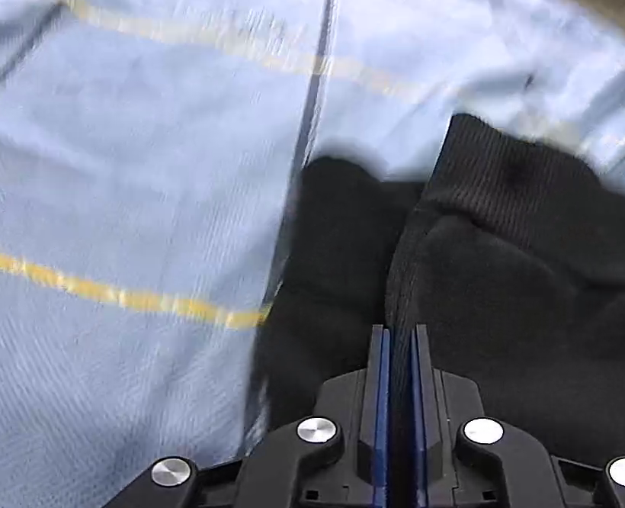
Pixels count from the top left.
**Question:** 0.3m — is the black hoodie at <588, 297> closer than that to the camera?
**Answer:** Yes

**Question:** Could you work out the distance between the black hoodie at <588, 297> and the blue bedsheet at <54, 159>? Reply in plain English.
**Answer:** distance from the black hoodie at <588, 297> to the blue bedsheet at <54, 159> is roughly 0.215m

**Question:** What's the distance from my viewpoint to the blue bedsheet at <54, 159>? Reply in plain English.
**Answer:** Relative to the camera, the blue bedsheet at <54, 159> sits at a depth of 0.180m.

**Question:** Depth check: which is nearer the camera, the spot at pixel <228, 144> or the spot at pixel <17, 314>? Reply in plain English.
**Answer:** Of the spot at pixel <17, 314> and the spot at pixel <228, 144>, the one nearer the lens is the spot at pixel <17, 314>.

**Question:** Give me the range from the camera to the spot at pixel <512, 272>. Reply in plain English.
**Answer:** The estimated depth of the spot at pixel <512, 272> from the camera is 0.133m.

**Question:** Distance from the spot at pixel <152, 404> to the spot at pixel <512, 272>? Reply in plain English.
**Answer:** A string stretched from the spot at pixel <512, 272> to the spot at pixel <152, 404> would measure 0.123m.

